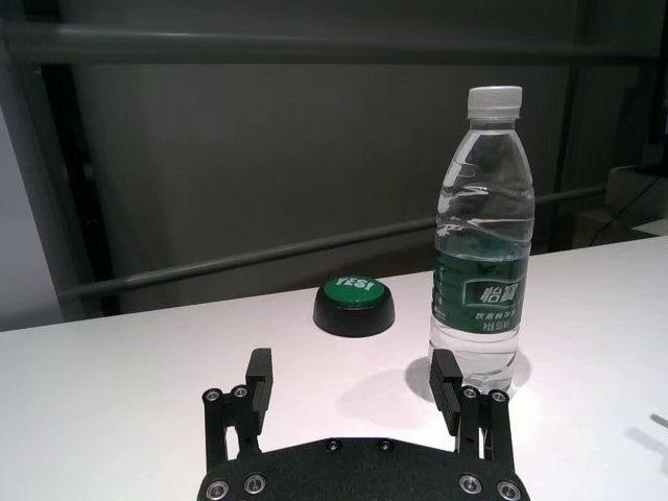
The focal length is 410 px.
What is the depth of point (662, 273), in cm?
51.7
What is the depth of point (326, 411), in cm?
30.6
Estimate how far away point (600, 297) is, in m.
0.47
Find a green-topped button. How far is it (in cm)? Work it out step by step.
Position in the image: (353, 307)
Edges: (314, 306), (392, 306)
Apparent span = 392 − 314 = 78 px
True span ≈ 7.9 cm
Depth = focal length × true span / apparent span = 410 × 7.9 / 78 = 41.5 cm
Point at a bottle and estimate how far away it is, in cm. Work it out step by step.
Position in the image: (485, 200)
Edges: (436, 234), (530, 242)
Apparent span = √((530 − 436)² + (242 − 234)²) = 94 px
True span ≈ 6.2 cm
Depth = focal length × true span / apparent span = 410 × 6.2 / 94 = 27.0 cm
